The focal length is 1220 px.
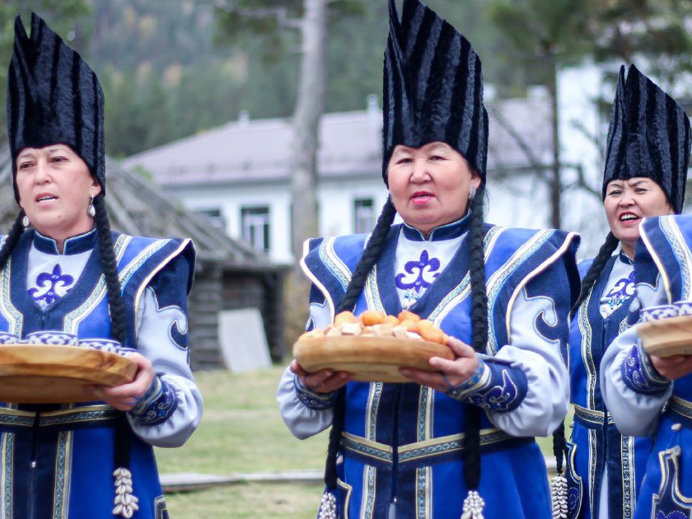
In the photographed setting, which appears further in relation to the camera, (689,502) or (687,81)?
(687,81)

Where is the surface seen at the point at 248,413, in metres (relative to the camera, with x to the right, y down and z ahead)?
(-1.14, 1.80, 14.42)

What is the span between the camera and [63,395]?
3.42 metres

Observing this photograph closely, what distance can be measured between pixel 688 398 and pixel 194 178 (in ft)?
127

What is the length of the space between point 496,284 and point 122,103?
2059 inches

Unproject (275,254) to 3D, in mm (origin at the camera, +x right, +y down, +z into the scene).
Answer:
(-2331, -181, 40712)

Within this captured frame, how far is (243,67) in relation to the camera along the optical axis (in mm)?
69834

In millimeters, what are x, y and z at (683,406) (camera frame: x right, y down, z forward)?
(966, 421, 3490)

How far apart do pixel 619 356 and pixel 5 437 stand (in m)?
1.83

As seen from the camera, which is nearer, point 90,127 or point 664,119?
point 90,127

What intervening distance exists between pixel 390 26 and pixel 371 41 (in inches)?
1861

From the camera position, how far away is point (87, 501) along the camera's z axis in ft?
11.9

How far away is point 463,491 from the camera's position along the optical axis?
11.2 ft

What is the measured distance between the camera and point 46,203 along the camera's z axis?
380 centimetres

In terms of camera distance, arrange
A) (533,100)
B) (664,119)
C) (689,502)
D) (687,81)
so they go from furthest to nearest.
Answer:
1. (533,100)
2. (687,81)
3. (664,119)
4. (689,502)

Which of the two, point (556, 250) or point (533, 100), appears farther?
point (533, 100)

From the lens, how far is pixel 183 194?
42.0 m

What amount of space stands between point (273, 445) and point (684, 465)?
8.42 metres

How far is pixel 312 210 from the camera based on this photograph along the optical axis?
23.3 meters

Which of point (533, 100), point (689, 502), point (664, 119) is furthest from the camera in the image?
point (533, 100)

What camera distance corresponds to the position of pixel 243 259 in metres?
23.7

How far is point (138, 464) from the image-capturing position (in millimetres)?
3725

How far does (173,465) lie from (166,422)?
6.71 meters
